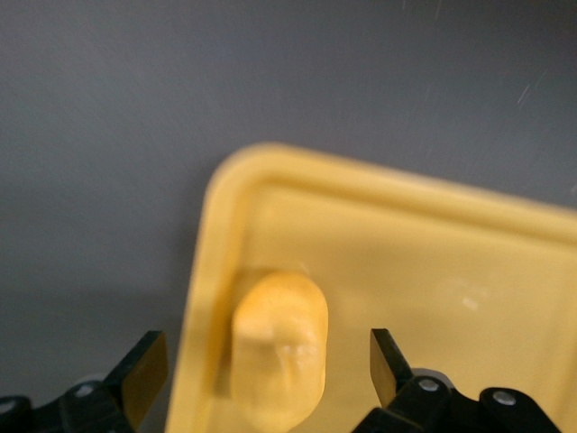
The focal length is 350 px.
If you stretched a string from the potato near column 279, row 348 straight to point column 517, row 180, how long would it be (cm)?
Close to 19.8 centimeters.
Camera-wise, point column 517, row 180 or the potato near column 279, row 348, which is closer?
The potato near column 279, row 348.
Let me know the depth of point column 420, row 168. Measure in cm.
Around 23.2 centimeters.
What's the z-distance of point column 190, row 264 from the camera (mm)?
It's 224 millimeters away.
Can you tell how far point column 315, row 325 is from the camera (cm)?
Point column 315, row 325 sits about 18.8 centimeters away.
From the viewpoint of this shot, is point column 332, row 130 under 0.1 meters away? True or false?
false
